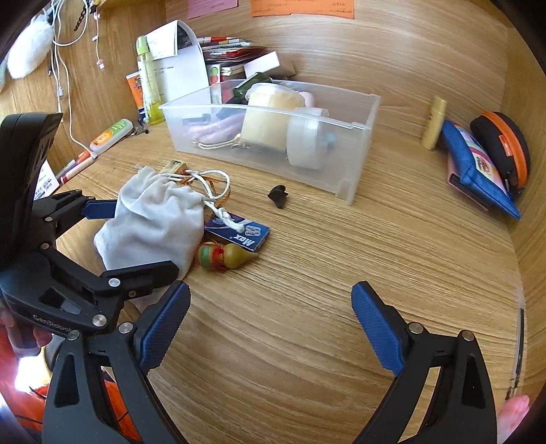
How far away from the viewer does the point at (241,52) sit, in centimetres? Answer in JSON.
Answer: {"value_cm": 27.3}
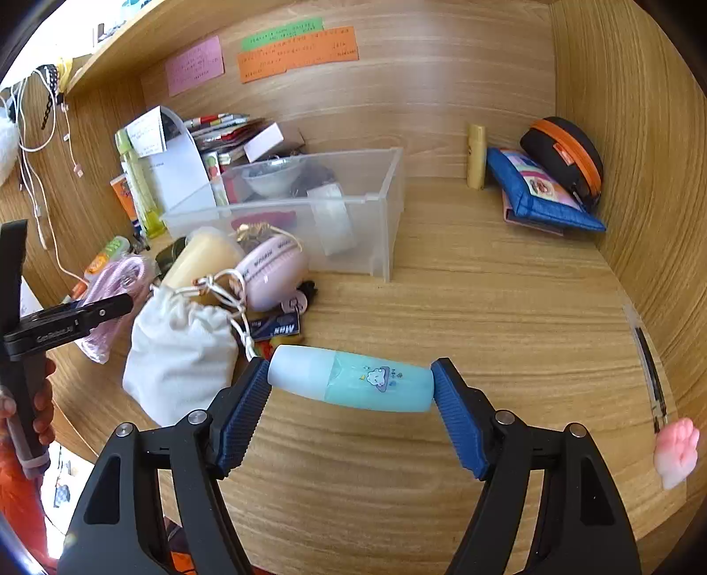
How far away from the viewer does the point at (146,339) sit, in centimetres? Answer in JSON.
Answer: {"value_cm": 14.7}
